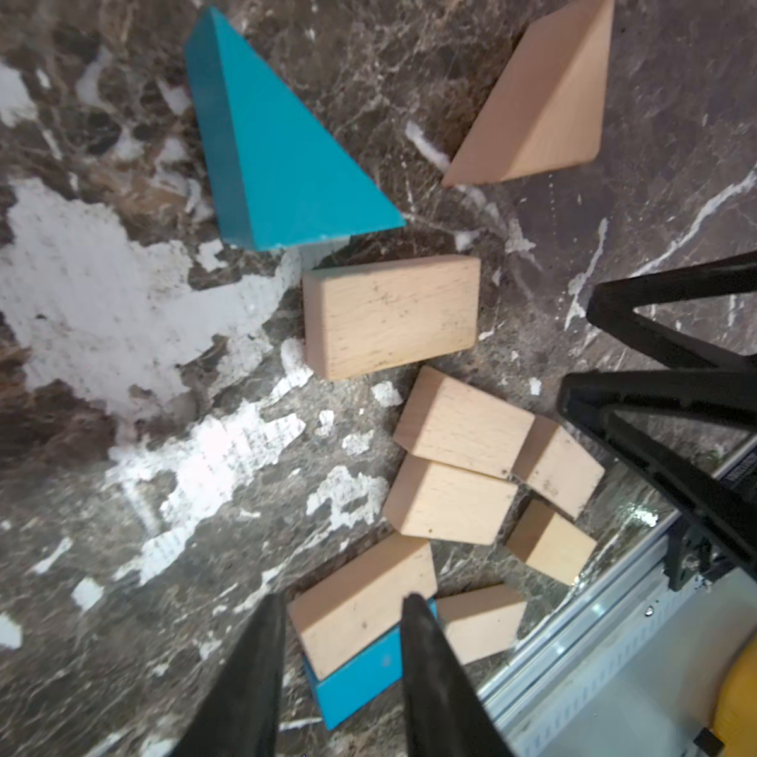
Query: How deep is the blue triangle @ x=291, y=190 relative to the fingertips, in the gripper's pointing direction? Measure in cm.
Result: Around 3.5 centimeters to go.
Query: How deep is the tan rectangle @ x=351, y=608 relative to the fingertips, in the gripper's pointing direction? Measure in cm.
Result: Around 4.4 centimeters to go.
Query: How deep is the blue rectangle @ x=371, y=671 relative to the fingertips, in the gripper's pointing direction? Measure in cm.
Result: Around 4.5 centimeters to go.
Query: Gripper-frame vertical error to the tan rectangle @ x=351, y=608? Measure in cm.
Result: You'd move 5.7 centimeters down.
